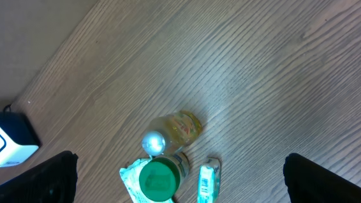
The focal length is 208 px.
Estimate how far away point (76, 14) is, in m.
0.467
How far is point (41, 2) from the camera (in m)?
0.395
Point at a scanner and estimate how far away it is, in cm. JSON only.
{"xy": [2, 140], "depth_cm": 45.4}
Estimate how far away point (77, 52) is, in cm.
48.9
